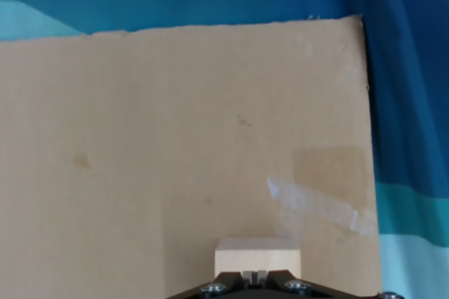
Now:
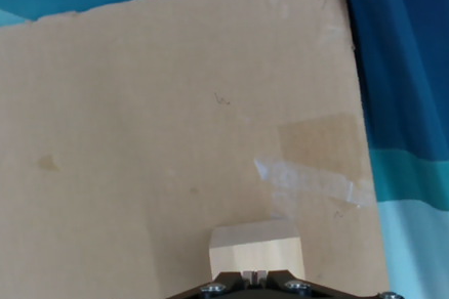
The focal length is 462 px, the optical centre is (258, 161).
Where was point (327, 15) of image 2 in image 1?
[347, 57]
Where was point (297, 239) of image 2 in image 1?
[298, 252]
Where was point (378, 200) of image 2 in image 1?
[380, 232]
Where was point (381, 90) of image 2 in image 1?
[391, 129]
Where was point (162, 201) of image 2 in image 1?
[178, 207]
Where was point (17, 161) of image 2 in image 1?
[54, 156]
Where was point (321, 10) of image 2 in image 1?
[342, 52]
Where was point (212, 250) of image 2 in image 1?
[218, 253]
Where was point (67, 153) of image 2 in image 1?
[99, 153]
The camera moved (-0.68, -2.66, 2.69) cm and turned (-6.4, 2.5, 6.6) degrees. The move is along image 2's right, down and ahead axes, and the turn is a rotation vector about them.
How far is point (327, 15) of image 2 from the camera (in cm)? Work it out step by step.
Match in image 1: (347, 57)
Lens distortion: small
Without the rotation = (347, 57) rotated by (6.4, -2.5, -6.6) degrees = (313, -7)
Parallax in y = -7 - 15 = -22 px
Pixels from centre = -7 - 161 = -168 px
Depth = (focal length × move down - pixels from centre × move ahead) / parallax = (462 × (-2.66) - (-168) × 2.69) / (-22) = (-1228.92 - (-451.92)) / (-22) = -777 / (-22) = 35.3 cm
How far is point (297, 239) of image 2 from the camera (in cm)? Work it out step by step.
Match in image 1: (298, 252)
Lens distortion: small
Without the rotation = (298, 252) rotated by (6.4, -2.5, -6.6) degrees = (284, 195)
Parallax in y = 195 - 239 = -44 px
Pixels from centre = 195 - 161 = 34 px
Depth = (focal length × move down - pixels from centre × move ahead) / parallax = (462 × (-2.66) - 34 × 2.69) / (-44) = (-1228.92 - 91.46) / (-44) = -1320.38 / (-44) = 30.0 cm
